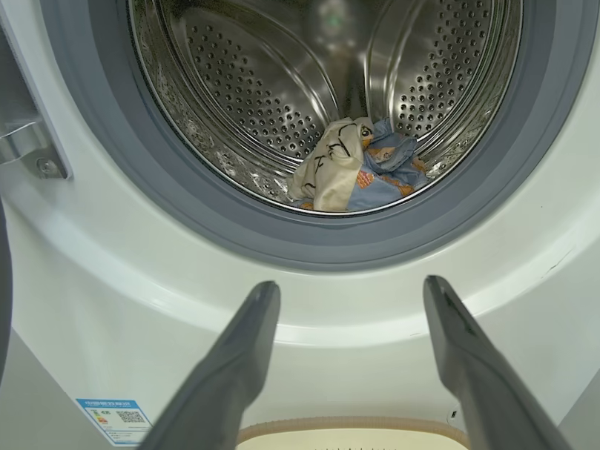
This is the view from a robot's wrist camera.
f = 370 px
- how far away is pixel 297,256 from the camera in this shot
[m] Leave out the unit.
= 0.295
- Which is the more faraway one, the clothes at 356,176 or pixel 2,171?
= clothes at 356,176
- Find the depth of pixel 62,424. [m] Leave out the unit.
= 0.508
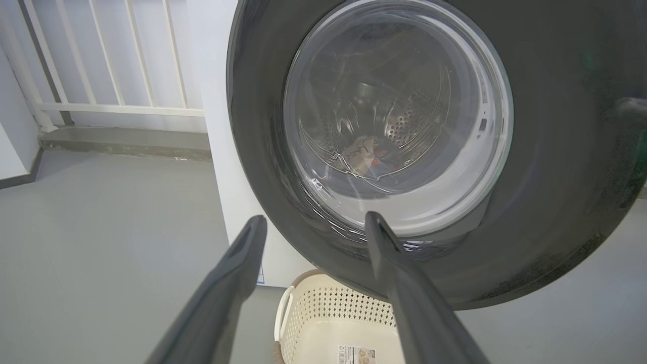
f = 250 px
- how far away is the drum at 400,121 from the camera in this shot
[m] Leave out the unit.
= 0.398
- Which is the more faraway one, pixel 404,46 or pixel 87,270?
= pixel 87,270
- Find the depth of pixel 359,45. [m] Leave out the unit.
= 0.349
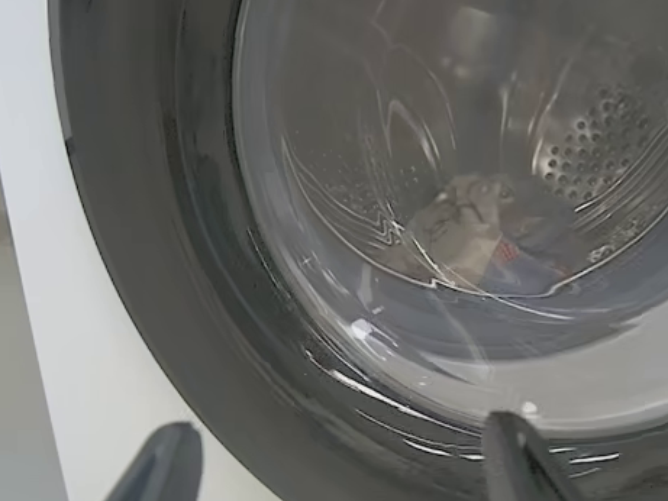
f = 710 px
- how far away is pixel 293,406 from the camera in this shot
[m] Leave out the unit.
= 0.404
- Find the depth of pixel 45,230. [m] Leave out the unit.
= 0.417
